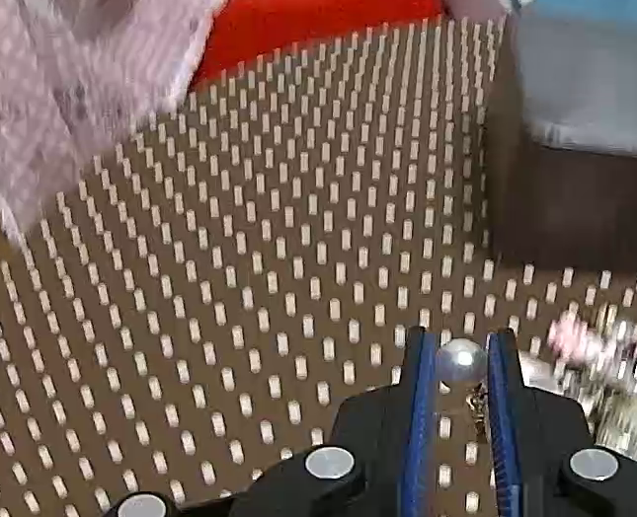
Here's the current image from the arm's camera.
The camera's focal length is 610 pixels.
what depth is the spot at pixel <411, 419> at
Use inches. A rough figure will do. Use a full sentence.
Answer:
The spot at pixel <411, 419> appears at a camera distance of 4 inches.
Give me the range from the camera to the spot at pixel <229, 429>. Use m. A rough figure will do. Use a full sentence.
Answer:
The spot at pixel <229, 429> has a depth from the camera of 0.19 meters.
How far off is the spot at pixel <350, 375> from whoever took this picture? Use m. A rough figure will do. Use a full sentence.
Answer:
The camera is separated from the spot at pixel <350, 375> by 0.20 meters.
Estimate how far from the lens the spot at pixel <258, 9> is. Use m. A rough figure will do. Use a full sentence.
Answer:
Looking through the camera, the spot at pixel <258, 9> is about 1.10 meters away.
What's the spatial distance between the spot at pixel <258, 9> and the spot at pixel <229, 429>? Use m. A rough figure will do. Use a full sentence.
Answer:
As the crow flies, the spot at pixel <258, 9> to the spot at pixel <229, 429> is 1.06 meters.
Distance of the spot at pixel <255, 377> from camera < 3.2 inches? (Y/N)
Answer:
N
